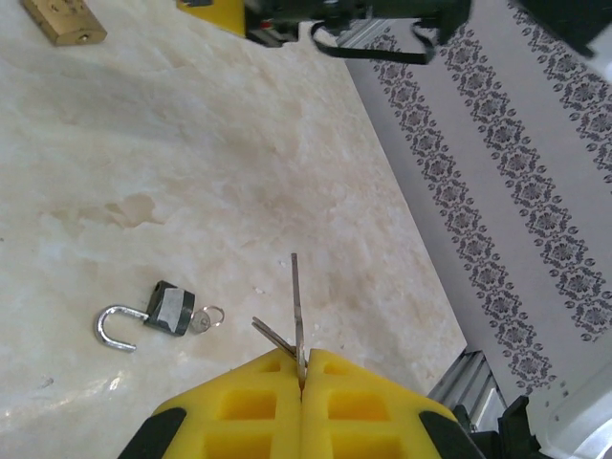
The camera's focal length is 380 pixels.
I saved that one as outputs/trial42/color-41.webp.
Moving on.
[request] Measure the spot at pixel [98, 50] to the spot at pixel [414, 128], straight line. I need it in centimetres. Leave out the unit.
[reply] 64.4
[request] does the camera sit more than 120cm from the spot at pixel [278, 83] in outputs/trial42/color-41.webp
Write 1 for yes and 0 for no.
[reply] 0
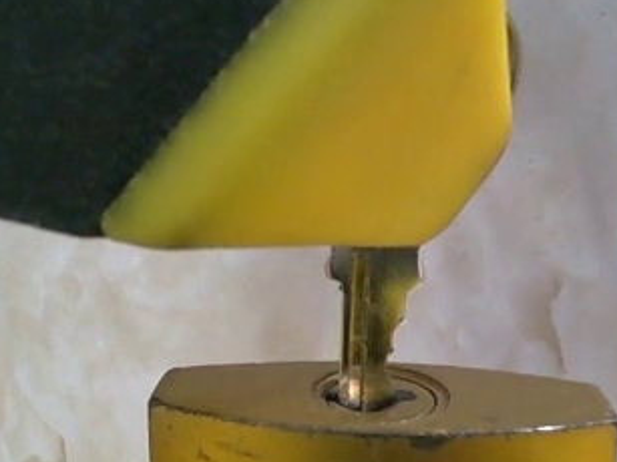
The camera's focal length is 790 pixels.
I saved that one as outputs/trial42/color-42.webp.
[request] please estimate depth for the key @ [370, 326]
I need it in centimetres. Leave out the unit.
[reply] 8.1
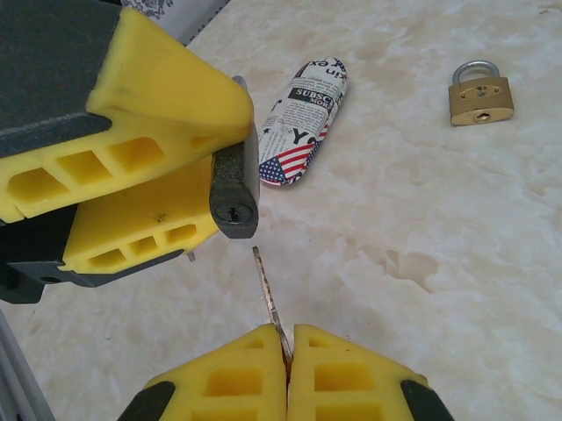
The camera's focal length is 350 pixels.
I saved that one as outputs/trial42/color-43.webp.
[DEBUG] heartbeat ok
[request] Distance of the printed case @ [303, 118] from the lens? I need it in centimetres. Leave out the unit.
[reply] 34.3
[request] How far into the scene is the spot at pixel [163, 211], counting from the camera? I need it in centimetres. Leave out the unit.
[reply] 11.0
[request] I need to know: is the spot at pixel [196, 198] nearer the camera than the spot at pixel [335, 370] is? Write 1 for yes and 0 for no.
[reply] 0
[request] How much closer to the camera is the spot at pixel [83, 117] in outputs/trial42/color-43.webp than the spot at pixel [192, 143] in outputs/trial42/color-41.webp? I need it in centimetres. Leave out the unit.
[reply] 29.1
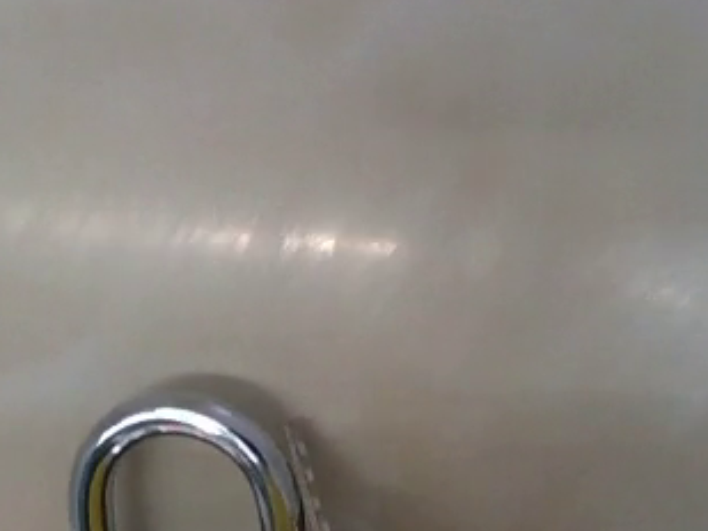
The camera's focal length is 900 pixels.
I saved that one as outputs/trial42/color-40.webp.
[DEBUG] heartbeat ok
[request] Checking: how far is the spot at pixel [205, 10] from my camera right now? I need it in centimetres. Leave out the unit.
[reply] 9.7
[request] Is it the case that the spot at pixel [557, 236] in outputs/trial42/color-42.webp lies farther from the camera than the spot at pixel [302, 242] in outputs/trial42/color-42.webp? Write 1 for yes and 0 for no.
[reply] 1
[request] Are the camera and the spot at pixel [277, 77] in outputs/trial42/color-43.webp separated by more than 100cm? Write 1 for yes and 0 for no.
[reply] 0
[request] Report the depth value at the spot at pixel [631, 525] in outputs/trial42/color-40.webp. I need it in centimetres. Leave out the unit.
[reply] 9.6
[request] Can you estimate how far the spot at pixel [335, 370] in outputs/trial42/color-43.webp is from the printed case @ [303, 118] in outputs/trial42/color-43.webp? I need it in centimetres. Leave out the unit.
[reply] 30.1
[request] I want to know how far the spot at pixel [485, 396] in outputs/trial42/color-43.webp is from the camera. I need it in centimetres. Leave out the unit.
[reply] 20.6
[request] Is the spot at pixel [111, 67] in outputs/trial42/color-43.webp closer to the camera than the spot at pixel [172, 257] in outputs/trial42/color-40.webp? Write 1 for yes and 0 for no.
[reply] 1
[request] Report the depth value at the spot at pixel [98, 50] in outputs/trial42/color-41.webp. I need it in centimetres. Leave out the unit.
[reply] 31.6
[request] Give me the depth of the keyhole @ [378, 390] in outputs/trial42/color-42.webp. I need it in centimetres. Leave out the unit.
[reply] 8.0
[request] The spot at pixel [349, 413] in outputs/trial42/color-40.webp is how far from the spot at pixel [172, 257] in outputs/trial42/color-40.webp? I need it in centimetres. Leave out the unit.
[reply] 2.6
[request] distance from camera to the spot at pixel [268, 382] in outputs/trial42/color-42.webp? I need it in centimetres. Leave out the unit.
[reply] 8.6
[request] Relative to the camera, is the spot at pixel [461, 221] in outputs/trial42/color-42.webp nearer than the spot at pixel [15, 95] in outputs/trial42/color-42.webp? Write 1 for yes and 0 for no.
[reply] 0
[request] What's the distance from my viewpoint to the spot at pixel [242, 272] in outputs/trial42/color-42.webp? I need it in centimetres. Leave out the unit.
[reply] 25.3
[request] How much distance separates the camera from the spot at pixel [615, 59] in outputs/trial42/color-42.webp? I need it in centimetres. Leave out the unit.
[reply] 19.8
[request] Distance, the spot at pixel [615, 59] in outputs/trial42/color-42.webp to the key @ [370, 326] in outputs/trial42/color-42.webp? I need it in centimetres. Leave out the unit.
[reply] 14.8
